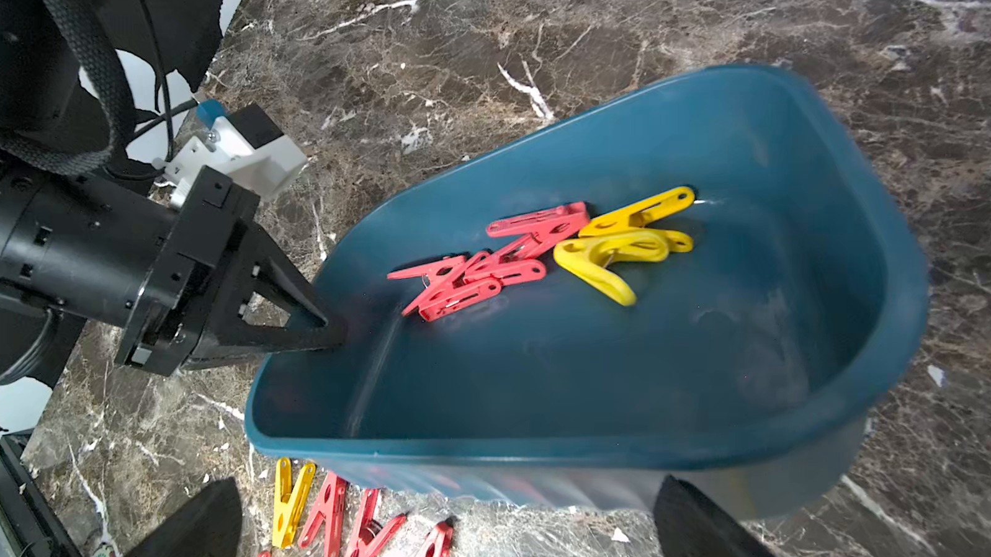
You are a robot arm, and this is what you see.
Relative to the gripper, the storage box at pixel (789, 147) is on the right.
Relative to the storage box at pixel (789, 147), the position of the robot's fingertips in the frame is lower.
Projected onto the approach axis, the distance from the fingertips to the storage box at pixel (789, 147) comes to 9.0 cm.
